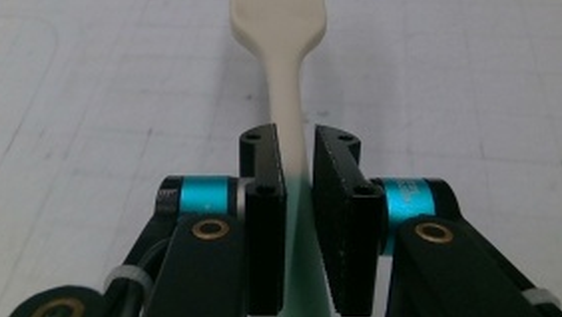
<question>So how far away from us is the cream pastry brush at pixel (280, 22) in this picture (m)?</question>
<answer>0.140 m from the camera.</answer>
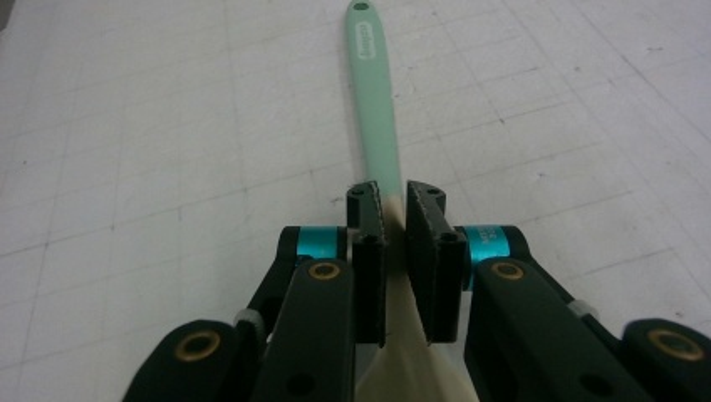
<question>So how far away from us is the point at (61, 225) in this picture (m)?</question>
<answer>0.128 m from the camera.</answer>
